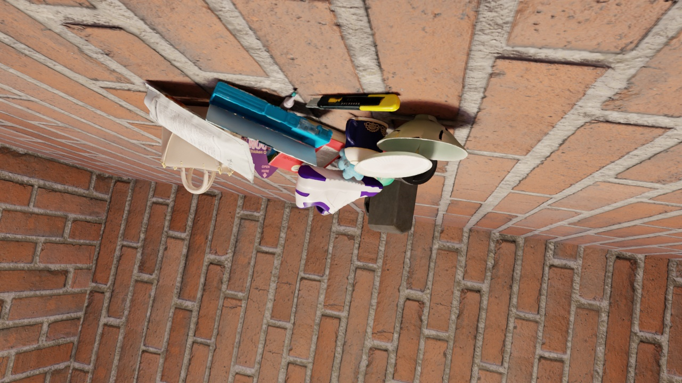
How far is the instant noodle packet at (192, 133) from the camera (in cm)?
101.8
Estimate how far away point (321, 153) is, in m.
1.128
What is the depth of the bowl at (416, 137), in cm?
92.6
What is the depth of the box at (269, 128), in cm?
98.2
